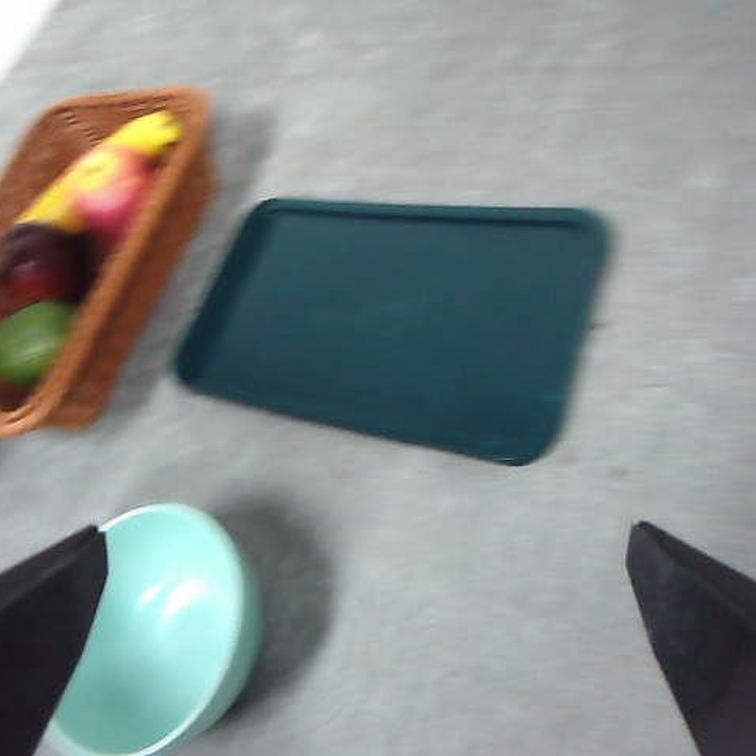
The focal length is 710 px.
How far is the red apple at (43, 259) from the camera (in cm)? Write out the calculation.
Real size ≈ 5.3 cm
Edges: (43, 226), (43, 300)
Apparent size = 300 - 226 = 74 px
Depth = focal length · real size / apparent size = 710 · 5.3 / 74 = 50.9 cm
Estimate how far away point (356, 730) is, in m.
0.34
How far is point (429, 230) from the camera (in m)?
0.46
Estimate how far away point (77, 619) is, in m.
0.11
